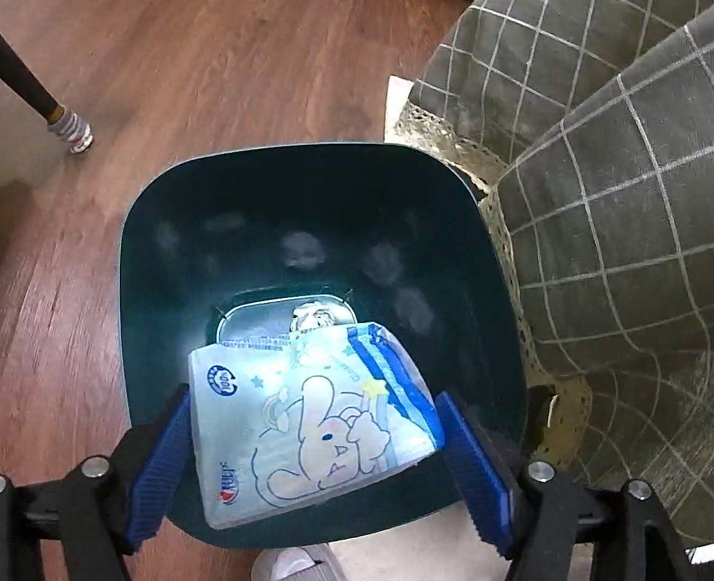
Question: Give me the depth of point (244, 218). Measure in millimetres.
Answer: 288

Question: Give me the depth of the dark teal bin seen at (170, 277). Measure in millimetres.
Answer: 268

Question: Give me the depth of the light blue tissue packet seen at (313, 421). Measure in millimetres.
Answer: 109

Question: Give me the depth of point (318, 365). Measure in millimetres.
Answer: 124

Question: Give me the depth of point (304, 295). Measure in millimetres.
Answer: 476

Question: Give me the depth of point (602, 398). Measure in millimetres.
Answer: 249

